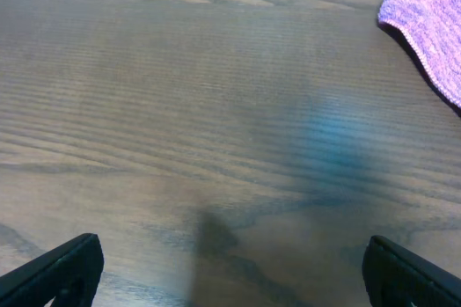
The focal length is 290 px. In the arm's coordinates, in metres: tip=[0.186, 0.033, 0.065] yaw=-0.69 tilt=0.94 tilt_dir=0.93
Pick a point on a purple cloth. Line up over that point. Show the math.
Purple cloth: at (451, 22)
Spot straight below the gripper: (237, 271)
Offset right in the picture ≈ 0.184 m
Offset up in the picture ≈ 0.193 m
Picture right, in the arm's axes = (cos(yaw), sin(yaw)) = (cos(-0.69), sin(-0.69)) = (0.771, -0.637)
Picture up, in the arm's axes = (-sin(yaw), cos(yaw)) = (0.637, 0.771)
Move = offset right * picture right + offset up * picture up = 0.184 * (0.771, -0.637) + 0.193 * (0.637, 0.771) = (0.265, 0.032) m
New position = tip + move = (0.186, 0.033) + (0.265, 0.032) = (0.451, 0.065) m
Distance to move = sqrt(0.265^2 + 0.032^2) = 0.267 m
Lined up to begin with (within 0.02 m)? 0.267 >= 0.02, so no
